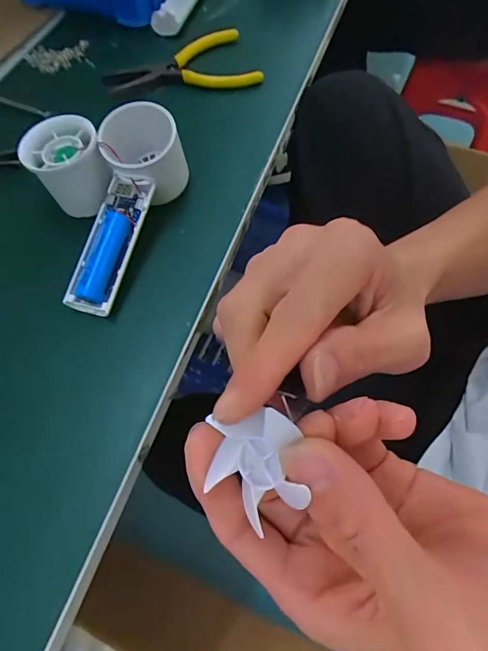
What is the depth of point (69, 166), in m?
0.272
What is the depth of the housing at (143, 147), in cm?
30.5
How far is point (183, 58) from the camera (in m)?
0.400
